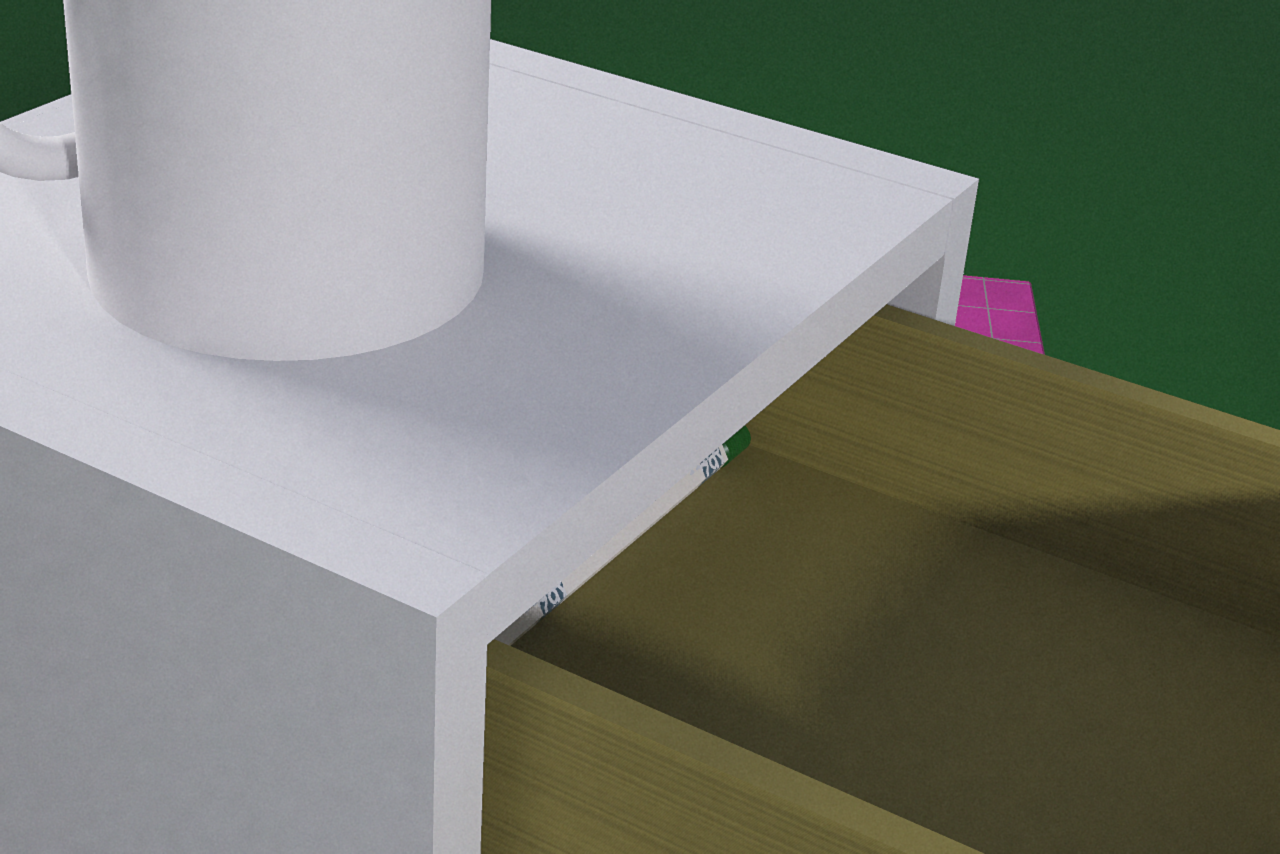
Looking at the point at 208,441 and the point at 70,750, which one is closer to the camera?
the point at 208,441

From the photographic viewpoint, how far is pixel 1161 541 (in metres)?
0.507

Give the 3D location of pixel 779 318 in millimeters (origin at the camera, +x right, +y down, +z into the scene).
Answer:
(32, -25, 456)

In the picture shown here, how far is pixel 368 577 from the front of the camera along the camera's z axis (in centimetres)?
35.8

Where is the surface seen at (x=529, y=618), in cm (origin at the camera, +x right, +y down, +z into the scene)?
(-2.6, 4.6, 47.7)

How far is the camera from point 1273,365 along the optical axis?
305.6cm

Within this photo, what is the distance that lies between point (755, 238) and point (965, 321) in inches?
37.41

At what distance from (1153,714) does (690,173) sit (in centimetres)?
17.9

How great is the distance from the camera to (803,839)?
36.2cm

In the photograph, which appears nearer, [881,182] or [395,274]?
[395,274]

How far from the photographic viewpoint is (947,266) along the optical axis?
0.531m

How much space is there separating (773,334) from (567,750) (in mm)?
113

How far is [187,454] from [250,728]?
0.181 ft

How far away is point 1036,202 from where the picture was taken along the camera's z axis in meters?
3.524

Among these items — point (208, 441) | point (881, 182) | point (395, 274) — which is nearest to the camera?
point (208, 441)

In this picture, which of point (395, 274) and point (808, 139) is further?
point (808, 139)

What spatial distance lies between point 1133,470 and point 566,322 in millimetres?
155

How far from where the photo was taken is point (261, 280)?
0.414 m

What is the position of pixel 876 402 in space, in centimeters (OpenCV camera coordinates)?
(6.3, -0.7, 53.6)

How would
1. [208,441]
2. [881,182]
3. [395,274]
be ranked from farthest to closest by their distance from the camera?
[881,182] → [395,274] → [208,441]

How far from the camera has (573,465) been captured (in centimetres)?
39.6

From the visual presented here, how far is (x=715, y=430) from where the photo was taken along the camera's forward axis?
0.432 meters

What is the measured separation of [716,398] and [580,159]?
0.122 m
